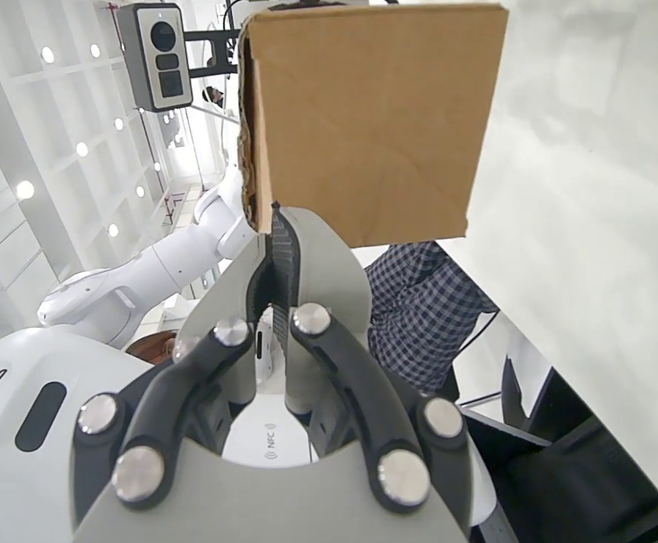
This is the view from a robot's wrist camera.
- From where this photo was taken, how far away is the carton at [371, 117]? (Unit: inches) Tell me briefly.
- Along the camera's viewing axis, the carton at [371, 117] is 5.3 inches out.
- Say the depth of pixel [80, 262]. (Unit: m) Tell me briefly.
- In this image, the depth of pixel [80, 262] is roughly 4.254 metres.
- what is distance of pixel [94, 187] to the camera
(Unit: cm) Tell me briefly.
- Seen from the camera, pixel [94, 187] lies at a depth of 473.1 centimetres.
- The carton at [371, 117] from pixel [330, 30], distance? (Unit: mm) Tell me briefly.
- The estimated distance from pixel [330, 30] to the carton at [371, 117] is 35 millimetres.
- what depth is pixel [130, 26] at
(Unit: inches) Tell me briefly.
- Pixel [130, 26] has a depth from the camera of 7.4 inches.
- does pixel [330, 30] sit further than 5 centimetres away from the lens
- yes
